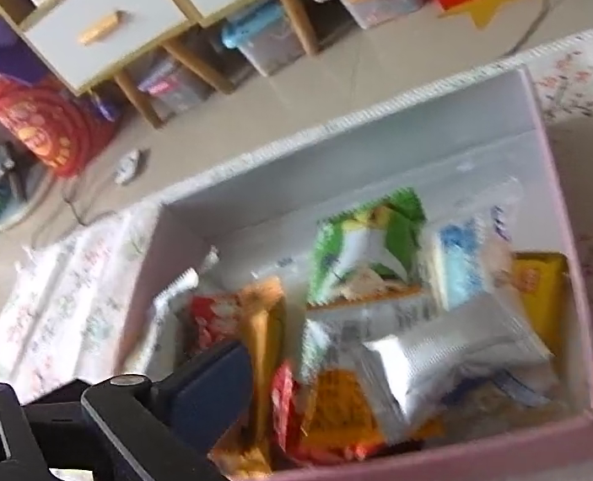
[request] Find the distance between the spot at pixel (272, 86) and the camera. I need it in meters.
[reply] 1.260
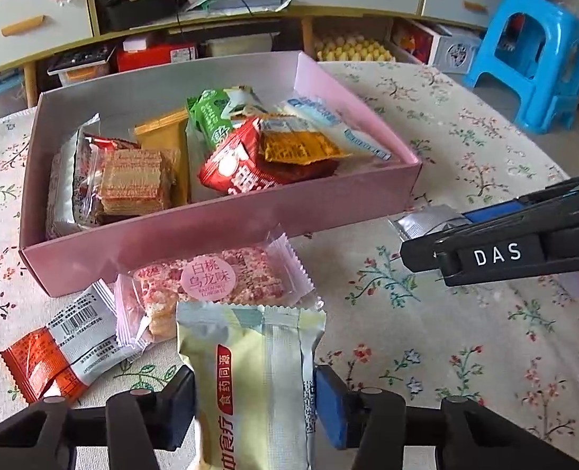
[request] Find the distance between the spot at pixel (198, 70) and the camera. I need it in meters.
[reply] 0.340
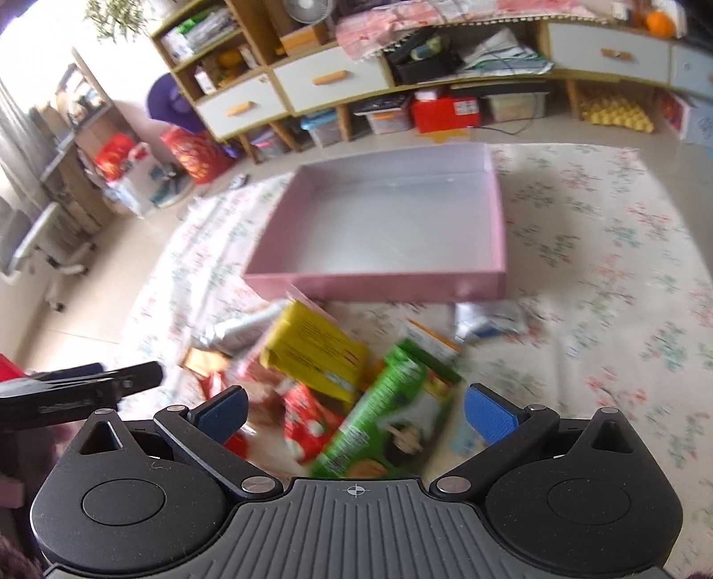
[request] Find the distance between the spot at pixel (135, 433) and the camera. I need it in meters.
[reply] 0.071
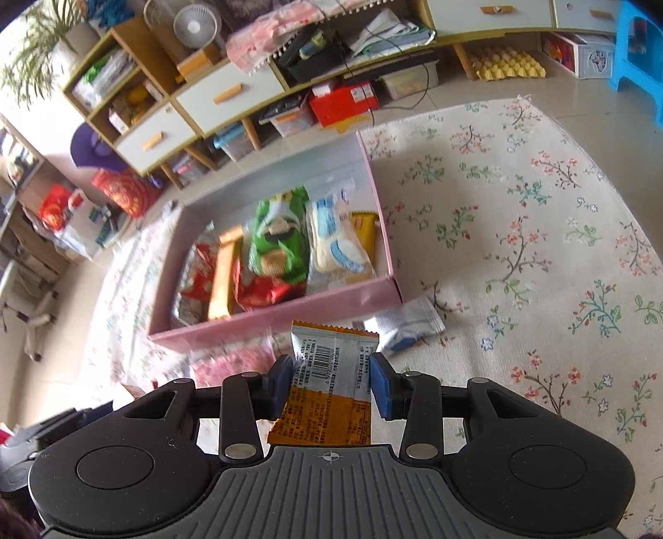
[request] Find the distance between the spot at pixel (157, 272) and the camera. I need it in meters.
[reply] 0.406
